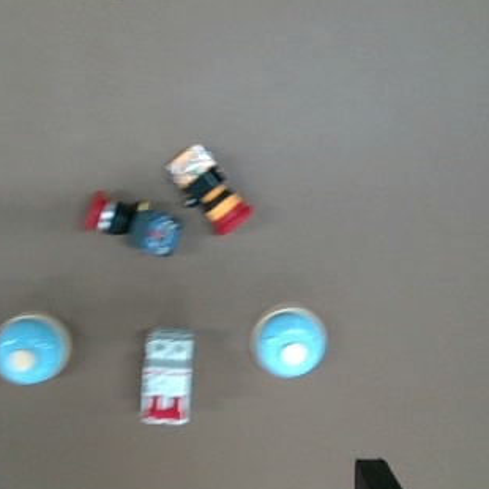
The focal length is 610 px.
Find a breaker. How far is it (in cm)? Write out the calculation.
Pixel: (167, 376)
Edge pixels: (164, 423), (168, 330)
Span in the image = √((168 − 164)² + (423 − 330)²) = 93 px
Physical span ≈ 7.8 cm
Distance = focal length × physical span / span in the image = 610 × 7.8 / 93 = 51.2 cm
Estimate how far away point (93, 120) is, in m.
0.530
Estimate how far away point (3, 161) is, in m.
0.535
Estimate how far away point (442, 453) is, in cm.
58.9
